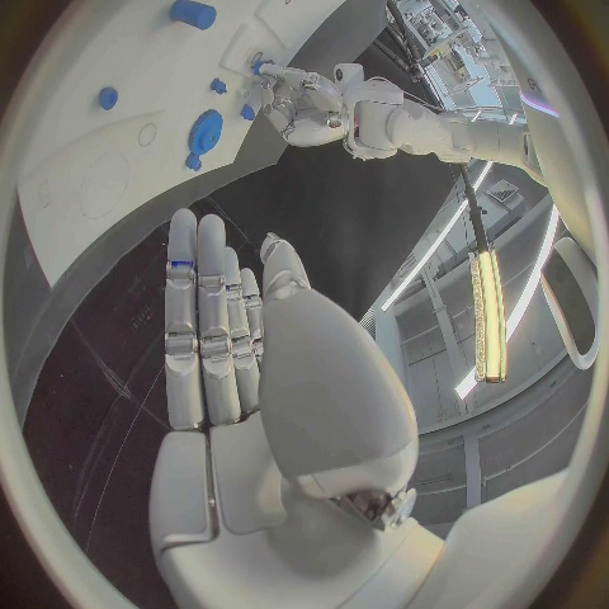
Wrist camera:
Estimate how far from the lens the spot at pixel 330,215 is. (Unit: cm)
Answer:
About 110.0 cm.
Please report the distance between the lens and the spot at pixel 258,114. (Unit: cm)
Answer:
About 27.3 cm.
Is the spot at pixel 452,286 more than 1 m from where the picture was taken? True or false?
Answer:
True.
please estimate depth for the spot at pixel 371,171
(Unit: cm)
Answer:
About 98.0 cm.
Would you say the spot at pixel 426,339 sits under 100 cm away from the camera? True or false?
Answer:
False.
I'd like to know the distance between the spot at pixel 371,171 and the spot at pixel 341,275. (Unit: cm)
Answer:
About 65.2 cm.
